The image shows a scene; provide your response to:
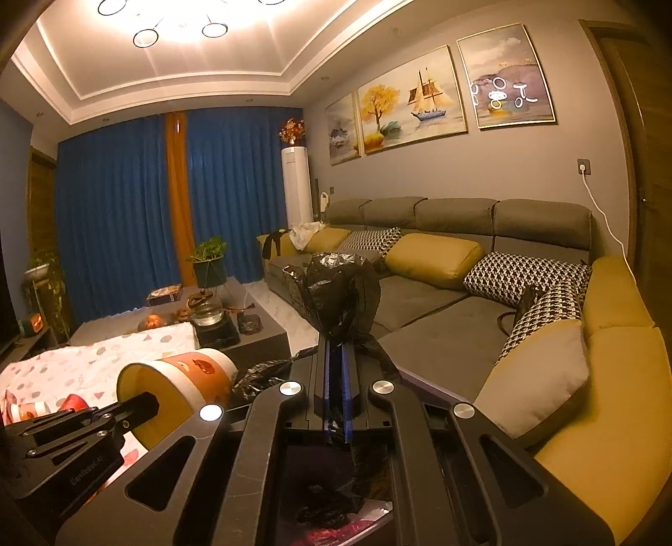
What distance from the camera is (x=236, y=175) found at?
3.02 m

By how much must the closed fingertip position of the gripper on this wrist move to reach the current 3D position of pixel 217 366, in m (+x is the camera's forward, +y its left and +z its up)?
(0.030, 0.082, -0.027)

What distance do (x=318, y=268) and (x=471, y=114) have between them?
6.457ft

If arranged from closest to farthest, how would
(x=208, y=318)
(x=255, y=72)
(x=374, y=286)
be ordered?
(x=374, y=286)
(x=208, y=318)
(x=255, y=72)

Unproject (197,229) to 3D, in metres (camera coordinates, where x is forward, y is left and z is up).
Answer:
(2.869, 1.699, 0.570)

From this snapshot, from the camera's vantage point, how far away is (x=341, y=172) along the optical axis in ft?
9.49

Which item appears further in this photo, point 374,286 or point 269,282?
point 269,282

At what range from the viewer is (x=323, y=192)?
3.33m

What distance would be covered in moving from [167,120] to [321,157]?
216.9 centimetres

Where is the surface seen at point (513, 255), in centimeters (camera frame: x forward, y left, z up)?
(111.5, -93.0, 9.9)

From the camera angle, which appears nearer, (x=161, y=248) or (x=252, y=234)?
(x=161, y=248)

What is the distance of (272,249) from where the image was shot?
2.73 metres

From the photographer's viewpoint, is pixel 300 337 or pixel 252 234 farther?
pixel 252 234

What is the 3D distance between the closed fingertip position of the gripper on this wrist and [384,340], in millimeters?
882

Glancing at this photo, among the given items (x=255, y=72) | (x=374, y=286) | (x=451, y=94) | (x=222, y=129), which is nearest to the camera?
(x=374, y=286)

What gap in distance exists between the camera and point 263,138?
3.11 meters

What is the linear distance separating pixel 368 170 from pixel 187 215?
220.0 cm

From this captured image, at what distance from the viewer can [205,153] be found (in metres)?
2.75

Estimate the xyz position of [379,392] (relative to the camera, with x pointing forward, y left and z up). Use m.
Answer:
(0.073, -0.014, -0.036)

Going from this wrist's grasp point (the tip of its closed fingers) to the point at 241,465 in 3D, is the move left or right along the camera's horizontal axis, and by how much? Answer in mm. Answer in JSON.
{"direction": "left", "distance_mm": 23}

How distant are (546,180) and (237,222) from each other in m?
3.25

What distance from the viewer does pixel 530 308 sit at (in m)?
0.67

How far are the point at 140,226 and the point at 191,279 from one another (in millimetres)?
955

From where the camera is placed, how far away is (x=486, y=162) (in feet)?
4.69

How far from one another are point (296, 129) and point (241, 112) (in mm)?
823

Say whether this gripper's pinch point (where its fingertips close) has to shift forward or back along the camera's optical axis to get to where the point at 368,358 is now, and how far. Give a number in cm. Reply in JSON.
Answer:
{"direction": "back", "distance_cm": 3.0}

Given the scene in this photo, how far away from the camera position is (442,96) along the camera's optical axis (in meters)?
1.53
